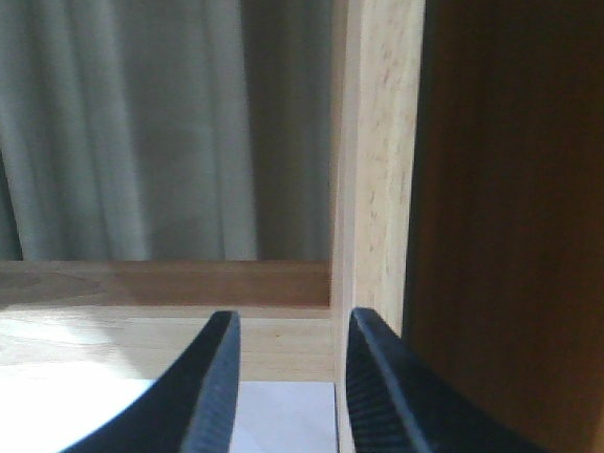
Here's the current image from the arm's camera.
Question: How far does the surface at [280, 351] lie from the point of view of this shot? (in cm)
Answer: 38.3 centimeters.

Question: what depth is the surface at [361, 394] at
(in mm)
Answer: 105 millimeters.

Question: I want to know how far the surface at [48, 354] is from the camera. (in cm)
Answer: 38.4 centimeters.

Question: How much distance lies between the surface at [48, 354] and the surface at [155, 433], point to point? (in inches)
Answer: 14.2 inches.

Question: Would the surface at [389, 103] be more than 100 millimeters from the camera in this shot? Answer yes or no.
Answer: Yes.

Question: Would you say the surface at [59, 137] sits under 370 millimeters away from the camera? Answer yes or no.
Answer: No.

